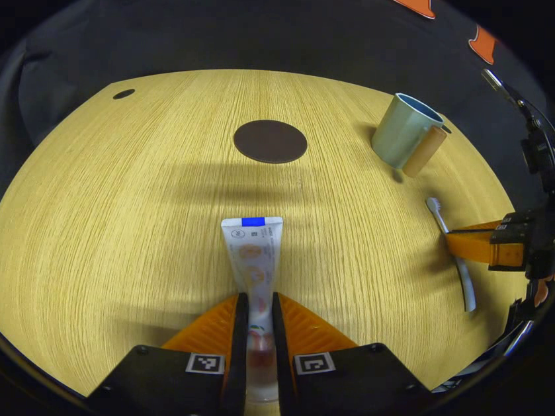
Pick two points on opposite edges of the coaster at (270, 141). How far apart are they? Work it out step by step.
Real size ≈ 9.8 cm
Opposite edges: (233, 141), (307, 141)
Size in pixels = 307 - 233 = 74 px
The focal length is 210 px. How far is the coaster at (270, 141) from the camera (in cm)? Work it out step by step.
Depth = focal length × real size / size in pixels = 210 × 9.8 / 74 = 27.8 cm
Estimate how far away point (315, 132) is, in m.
0.284
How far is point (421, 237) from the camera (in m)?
0.195
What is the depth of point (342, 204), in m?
0.214
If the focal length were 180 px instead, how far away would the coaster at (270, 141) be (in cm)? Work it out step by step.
Depth = focal length × real size / size in pixels = 180 × 9.8 / 74 = 23.8 cm
